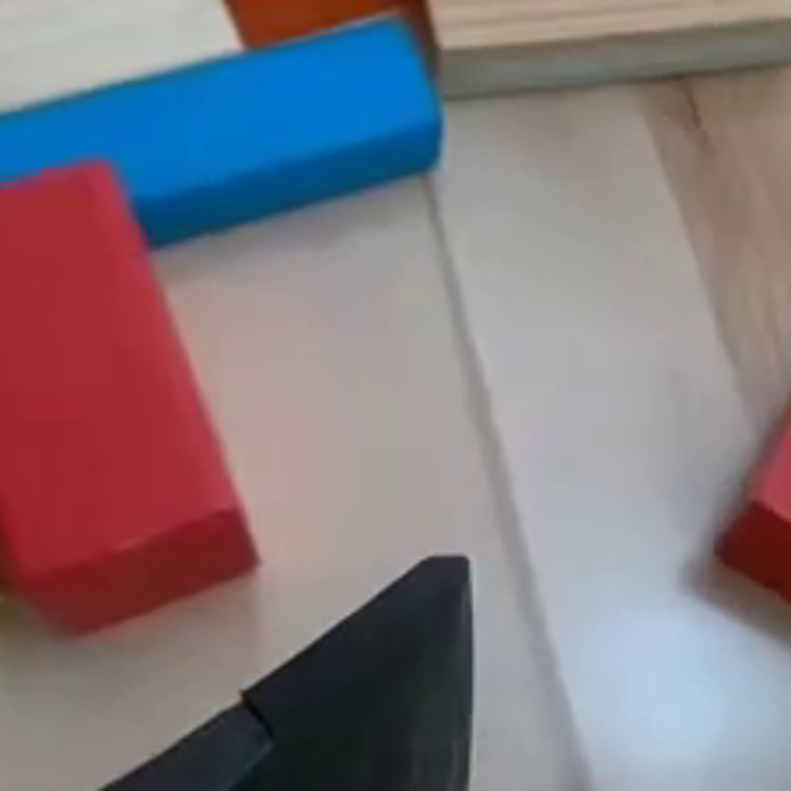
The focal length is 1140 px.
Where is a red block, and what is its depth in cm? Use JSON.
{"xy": [106, 509], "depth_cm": 14.8}
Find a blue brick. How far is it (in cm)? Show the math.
Pixel: (292, 124)
Edges: (187, 71), (225, 224)
Size in pixels = sqrt((225 - 187)^2 + (224 - 71)^2) = 158 px
Actual size ≈ 2.7 cm
Distance from the camera = focal length * actual size / size in pixels = 1140 * 2.7 / 158 = 19.5 cm
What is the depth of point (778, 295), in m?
0.209
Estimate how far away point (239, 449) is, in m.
0.183
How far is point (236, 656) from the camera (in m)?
0.170
